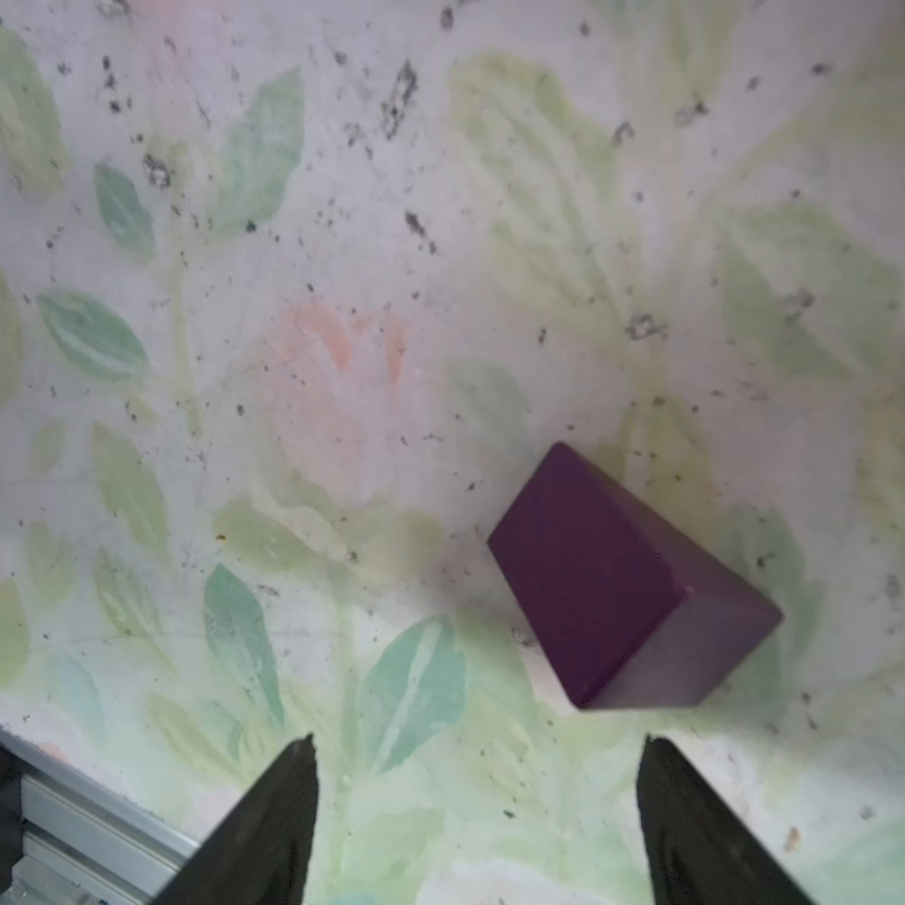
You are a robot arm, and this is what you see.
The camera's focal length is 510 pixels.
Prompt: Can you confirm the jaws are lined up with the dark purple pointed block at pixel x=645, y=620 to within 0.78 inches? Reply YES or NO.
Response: NO

